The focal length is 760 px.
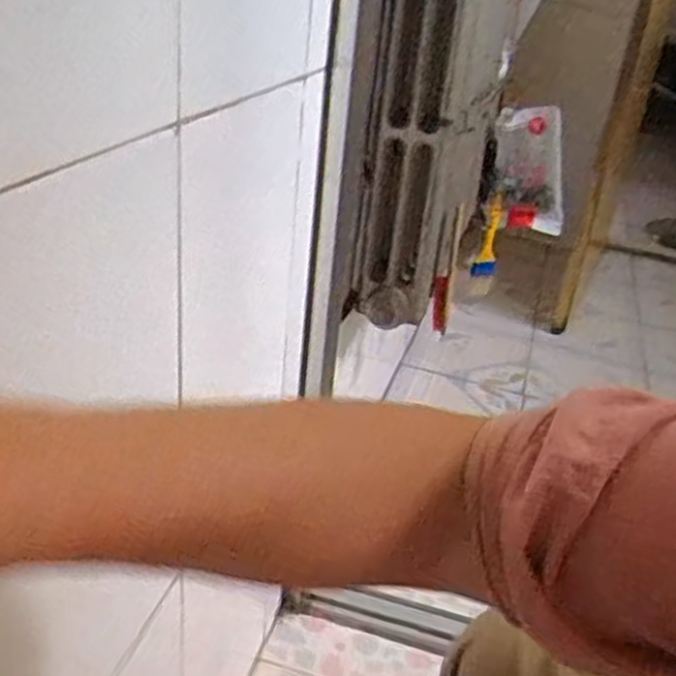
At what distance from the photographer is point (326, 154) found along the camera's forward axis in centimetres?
81.3

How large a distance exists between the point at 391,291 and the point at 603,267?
157.5 cm

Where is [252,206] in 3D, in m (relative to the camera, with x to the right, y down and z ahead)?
(-0.092, -0.141, 0.821)

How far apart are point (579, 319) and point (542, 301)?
119 millimetres

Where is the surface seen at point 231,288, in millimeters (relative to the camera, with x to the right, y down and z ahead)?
(-121, -57, 873)

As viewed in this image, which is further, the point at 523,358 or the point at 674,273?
the point at 674,273

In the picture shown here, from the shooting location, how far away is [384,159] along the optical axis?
1013 mm

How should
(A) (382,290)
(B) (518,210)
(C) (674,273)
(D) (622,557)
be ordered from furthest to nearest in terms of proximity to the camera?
(C) (674,273) → (B) (518,210) → (A) (382,290) → (D) (622,557)

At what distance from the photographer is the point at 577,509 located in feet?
0.909

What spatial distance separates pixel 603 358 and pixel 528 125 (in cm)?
81.8

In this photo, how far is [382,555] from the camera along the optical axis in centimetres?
30.4

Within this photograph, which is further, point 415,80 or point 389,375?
point 389,375

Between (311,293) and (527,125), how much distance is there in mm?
831

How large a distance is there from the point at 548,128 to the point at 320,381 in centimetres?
86.9

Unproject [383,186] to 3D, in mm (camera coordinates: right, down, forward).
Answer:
(61, -207, 1038)

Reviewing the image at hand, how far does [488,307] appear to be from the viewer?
2.112 meters

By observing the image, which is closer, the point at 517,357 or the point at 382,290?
the point at 382,290

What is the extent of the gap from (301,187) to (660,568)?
61.6cm

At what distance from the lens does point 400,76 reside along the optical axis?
0.954 meters

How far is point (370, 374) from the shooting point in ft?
5.336

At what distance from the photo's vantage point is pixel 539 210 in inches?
64.03

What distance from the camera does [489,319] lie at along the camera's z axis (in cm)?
211.1

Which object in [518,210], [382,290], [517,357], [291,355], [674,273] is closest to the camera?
[291,355]
